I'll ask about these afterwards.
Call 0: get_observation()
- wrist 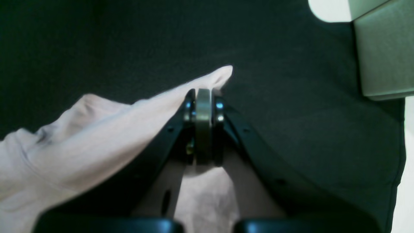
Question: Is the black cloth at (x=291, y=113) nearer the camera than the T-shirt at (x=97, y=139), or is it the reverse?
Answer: the T-shirt

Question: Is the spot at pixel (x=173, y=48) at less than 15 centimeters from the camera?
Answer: no

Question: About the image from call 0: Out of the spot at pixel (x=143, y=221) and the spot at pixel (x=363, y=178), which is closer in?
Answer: the spot at pixel (x=143, y=221)

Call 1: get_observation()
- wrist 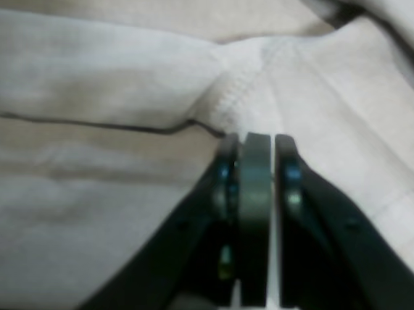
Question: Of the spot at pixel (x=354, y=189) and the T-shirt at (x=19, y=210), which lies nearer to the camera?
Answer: the spot at pixel (x=354, y=189)

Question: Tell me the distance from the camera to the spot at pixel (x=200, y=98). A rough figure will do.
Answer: roughly 14 centimeters

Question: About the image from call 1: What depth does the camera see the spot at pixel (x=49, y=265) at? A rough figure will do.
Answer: roughly 16 centimeters

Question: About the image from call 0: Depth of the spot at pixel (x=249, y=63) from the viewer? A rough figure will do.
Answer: roughly 23 centimeters

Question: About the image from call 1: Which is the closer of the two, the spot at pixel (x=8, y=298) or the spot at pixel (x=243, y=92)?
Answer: the spot at pixel (x=243, y=92)

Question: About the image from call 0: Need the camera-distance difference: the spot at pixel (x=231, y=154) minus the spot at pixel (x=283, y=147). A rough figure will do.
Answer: roughly -14 centimeters

